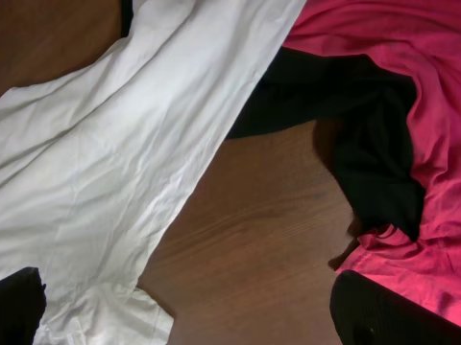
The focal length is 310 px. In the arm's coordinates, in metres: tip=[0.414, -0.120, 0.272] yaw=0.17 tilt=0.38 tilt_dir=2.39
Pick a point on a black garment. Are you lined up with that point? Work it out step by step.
Black garment: pixel (312, 86)
Going straight down, the gripper lands at: (245, 172)
Error right in the picture: about 0.067 m
Error up in the picture: about 0.094 m
Picture right, in the arm's axes = (cos(yaw), sin(yaw)) = (cos(0.17), sin(0.17)) = (0.986, 0.169)
Picture up, in the arm's axes = (-sin(yaw), cos(yaw)) = (-0.169, 0.986)
Move = error right * picture right + error up * picture up = 0.067 * (0.986, 0.169) + 0.094 * (-0.169, 0.986) = (0.050, 0.104) m
Goal = tip + move = (0.414, -0.120) + (0.050, 0.104) = (0.464, -0.016) m
Distance to move = sqrt(0.050^2 + 0.104^2) = 0.115 m
Lined up (within 0.02 m)? 0.115 >= 0.02, so no
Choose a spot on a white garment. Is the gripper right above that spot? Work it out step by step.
White garment: pixel (48, 187)
Going straight down, the gripper lands at: (245, 172)
Error right in the picture: about -0.266 m
Error up in the picture: about -0.029 m
Picture right, in the arm's axes = (cos(yaw), sin(yaw)) = (cos(0.17), sin(0.17)) = (0.986, 0.169)
Picture up, in the arm's axes = (-sin(yaw), cos(yaw)) = (-0.169, 0.986)
Move = error right * picture right + error up * picture up = -0.266 * (0.986, 0.169) + (-0.029) * (-0.169, 0.986) = (-0.257, -0.074) m
Goal = tip + move = (0.414, -0.120) + (-0.257, -0.074) = (0.157, -0.194) m
Distance to move = sqrt((-0.257)^2 + (-0.074)^2) = 0.267 m
Lined up (within 0.02 m)? 0.267 >= 0.02, so no
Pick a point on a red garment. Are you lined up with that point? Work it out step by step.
Red garment: pixel (427, 39)
Going straight down, the gripper lands at: (245, 172)
Error right in the picture: about 0.160 m
Error up in the picture: about 0.130 m
Picture right, in the arm's axes = (cos(yaw), sin(yaw)) = (cos(0.17), sin(0.17)) = (0.986, 0.169)
Picture up, in the arm's axes = (-sin(yaw), cos(yaw)) = (-0.169, 0.986)
Move = error right * picture right + error up * picture up = 0.160 * (0.986, 0.169) + 0.130 * (-0.169, 0.986) = (0.136, 0.155) m
Goal = tip + move = (0.414, -0.120) + (0.136, 0.155) = (0.550, 0.035) m
Distance to move = sqrt(0.136^2 + 0.155^2) = 0.206 m
Lined up (within 0.02 m)? 0.206 >= 0.02, so no
